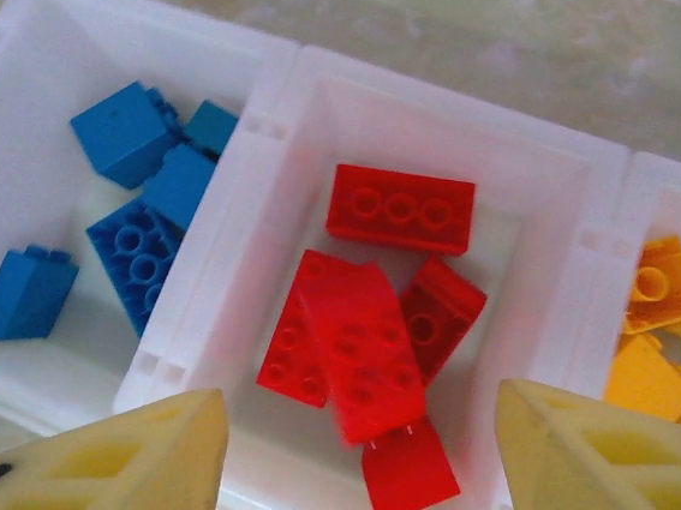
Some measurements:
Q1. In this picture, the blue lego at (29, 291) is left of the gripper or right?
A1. left

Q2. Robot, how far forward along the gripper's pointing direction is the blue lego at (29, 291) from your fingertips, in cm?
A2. about 10.9 centimeters

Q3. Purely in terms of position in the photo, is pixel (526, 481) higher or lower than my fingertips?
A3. lower

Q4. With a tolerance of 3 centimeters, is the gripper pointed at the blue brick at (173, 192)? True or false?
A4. false

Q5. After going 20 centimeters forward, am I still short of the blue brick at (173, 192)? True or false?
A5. false

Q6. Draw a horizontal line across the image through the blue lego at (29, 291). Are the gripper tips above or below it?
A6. below

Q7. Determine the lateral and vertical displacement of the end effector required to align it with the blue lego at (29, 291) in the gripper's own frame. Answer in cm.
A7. left 14.8 centimeters, down 4.4 centimeters

